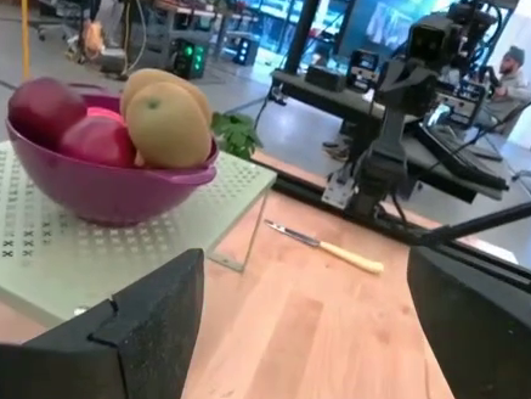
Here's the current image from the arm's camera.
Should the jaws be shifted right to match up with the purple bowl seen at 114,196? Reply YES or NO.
NO.
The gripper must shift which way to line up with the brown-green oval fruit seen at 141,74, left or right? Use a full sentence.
Aligning the TCP with the brown-green oval fruit seen at 141,74 requires a shift to the left.
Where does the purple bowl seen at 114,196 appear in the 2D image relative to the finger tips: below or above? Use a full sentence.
In the 2D image, the purple bowl seen at 114,196 is above the finger tips.
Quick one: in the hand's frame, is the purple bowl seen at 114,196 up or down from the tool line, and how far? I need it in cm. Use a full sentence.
The TCP, moving up or down in the gripper's frame to center on the purple bowl seen at 114,196, needs to go 3.2 cm down.
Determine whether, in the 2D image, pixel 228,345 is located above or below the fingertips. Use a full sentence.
In the 2D image, pixel 228,345 is below the fingertips.
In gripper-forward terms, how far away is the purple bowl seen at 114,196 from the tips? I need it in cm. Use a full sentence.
The gripper's remaining advance to be level with the purple bowl seen at 114,196 is 13.6 cm.
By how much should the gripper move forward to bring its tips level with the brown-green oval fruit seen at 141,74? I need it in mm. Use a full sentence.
Along where the gripper points, the separation between its tips and the brown-green oval fruit seen at 141,74 is 213 mm.
